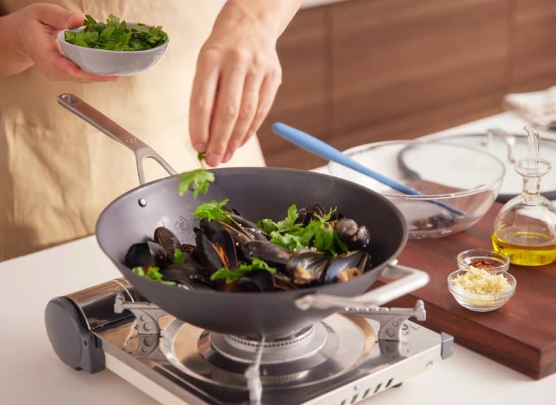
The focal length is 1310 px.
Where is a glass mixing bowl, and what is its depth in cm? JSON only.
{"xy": [432, 180], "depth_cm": 170.8}
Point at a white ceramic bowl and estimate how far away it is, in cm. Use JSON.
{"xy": [110, 58], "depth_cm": 156.9}
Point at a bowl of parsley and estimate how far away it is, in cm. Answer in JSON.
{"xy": [113, 45], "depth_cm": 158.9}
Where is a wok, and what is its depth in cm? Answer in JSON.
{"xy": [252, 205], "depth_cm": 139.9}
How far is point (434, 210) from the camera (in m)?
1.561
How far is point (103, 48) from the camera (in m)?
1.588
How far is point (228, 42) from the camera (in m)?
1.438
